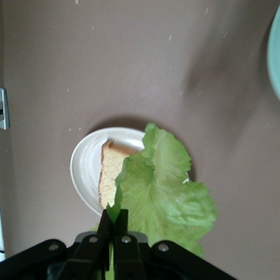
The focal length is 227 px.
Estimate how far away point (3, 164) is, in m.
0.475
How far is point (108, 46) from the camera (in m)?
0.294
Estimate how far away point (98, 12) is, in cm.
27.8
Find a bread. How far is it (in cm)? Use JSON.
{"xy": [109, 169], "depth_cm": 34.3}
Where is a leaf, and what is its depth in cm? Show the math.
Pixel: (168, 195)
Endpoints: (123, 164), (213, 224)
Span in the image = sqrt((213 - 123)**2 + (224 - 164)**2) = 108 px
Real span ~ 10.1 cm
Depth = focal length * real span / span in the image = 227 * 10.1 / 108 = 21.2 cm
